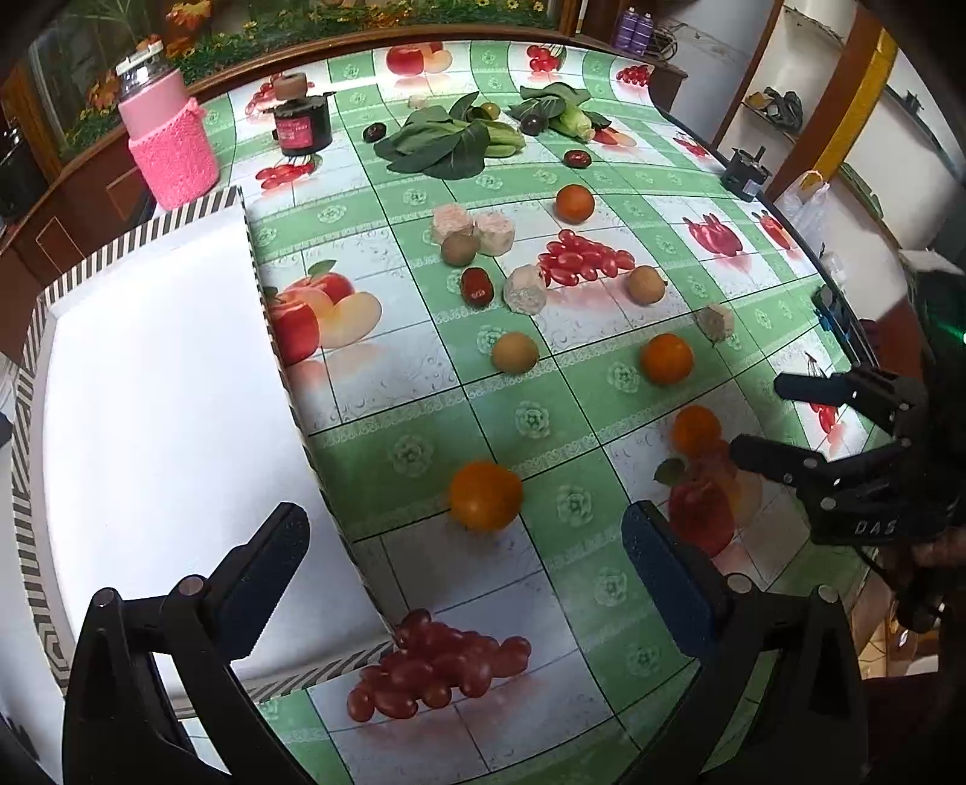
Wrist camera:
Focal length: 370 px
Query: Taking depth into account, what's the distance between the green-and-white printed tablecloth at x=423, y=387 and the white striped-edge box at x=151, y=387? Answer in centimeters.
Result: 17.8 centimeters
Query: Find the true width of the brown fruit. Answer in centimeters.
Result: 2.5 centimeters
Query: Quick one: depth of the brown fruit? Answer in centimeters.
Result: 19.7 centimeters
Query: How much distance separates the camera from the white striped-edge box? Answer in centimeters.
Result: 17.4 centimeters
